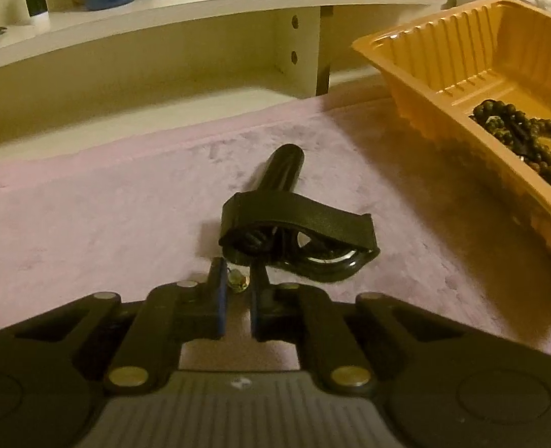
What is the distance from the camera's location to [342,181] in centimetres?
22.9

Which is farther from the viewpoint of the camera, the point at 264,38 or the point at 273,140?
the point at 264,38

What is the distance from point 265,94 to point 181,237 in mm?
183

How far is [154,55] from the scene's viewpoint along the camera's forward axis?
31.2 centimetres

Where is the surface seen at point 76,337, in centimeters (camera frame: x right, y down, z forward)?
(-4.1, 2.5, 7.0)

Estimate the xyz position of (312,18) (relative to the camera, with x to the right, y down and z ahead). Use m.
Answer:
(0.033, -0.164, 0.271)

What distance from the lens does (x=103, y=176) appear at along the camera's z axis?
0.230 meters

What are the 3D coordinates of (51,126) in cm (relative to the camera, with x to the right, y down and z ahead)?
(-20.2, -8.4, 29.0)

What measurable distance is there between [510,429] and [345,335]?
42 millimetres

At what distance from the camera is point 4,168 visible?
0.220m

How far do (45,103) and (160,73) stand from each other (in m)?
0.117

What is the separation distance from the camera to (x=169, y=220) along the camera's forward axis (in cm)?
20.5

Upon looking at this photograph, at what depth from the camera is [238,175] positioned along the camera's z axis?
233 mm

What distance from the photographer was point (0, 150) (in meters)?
0.267

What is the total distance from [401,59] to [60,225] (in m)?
0.280

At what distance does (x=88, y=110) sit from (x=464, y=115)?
30.8 cm

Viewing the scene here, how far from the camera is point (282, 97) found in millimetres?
322

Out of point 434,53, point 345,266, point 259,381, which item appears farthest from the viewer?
point 434,53

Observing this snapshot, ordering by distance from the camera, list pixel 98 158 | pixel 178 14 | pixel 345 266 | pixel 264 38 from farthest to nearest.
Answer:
pixel 264 38 → pixel 98 158 → pixel 178 14 → pixel 345 266

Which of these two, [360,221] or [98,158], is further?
[98,158]

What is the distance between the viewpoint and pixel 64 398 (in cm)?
5.2

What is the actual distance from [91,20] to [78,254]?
153mm

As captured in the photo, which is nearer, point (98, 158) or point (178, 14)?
point (178, 14)
